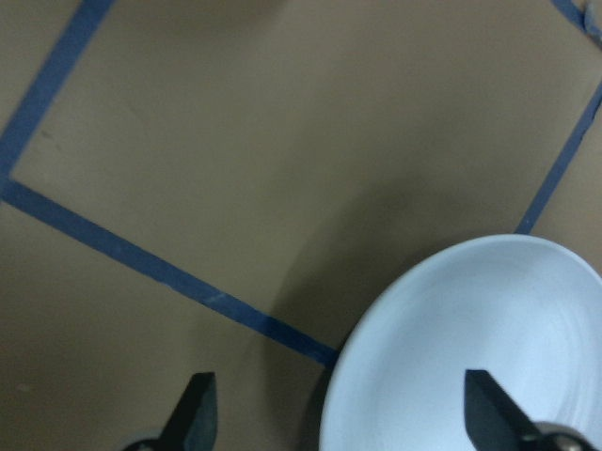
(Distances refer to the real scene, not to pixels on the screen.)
How far apart, point to point, are the spot at (122,146) and the spot at (72,422)? No need to be exact.

approximately 13 cm

How far apart, point to point, are the spot at (511,212) and the spot at (579,135)? No need to be exact.

approximately 7 cm

How far apart, point to point, are the spot at (233,261) and the spot at (79,318)? No need to be exact.

approximately 7 cm

Could you estimate how far the spot at (72,422) is from the camera? No need to be exact.

approximately 20 cm

Depth check: which is nearer the camera, the spot at (122,146) or the spot at (579,135)?

the spot at (122,146)

